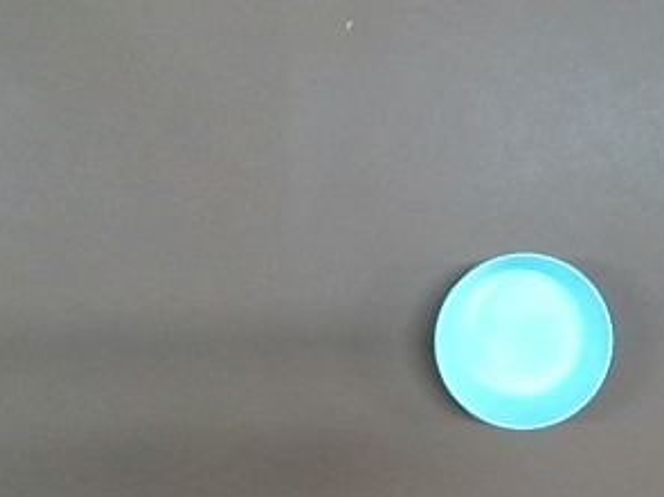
Is the blue bowl at (523, 324)'s width under 60 millimetres?
A) No
B) Yes
A)
What's the camera depth reading for the blue bowl at (523, 324)?
A) 621 millimetres
B) 1093 millimetres
A)
